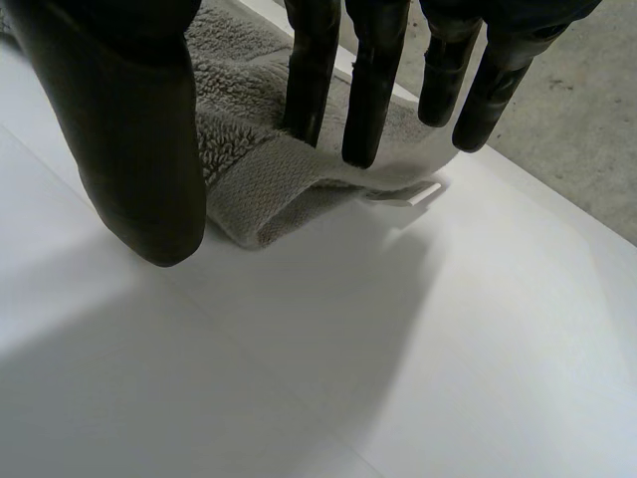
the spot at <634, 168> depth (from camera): 19.2 inches
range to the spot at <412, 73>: 22.5 inches
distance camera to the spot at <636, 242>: 20.0 inches
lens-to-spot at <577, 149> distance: 20.0 inches
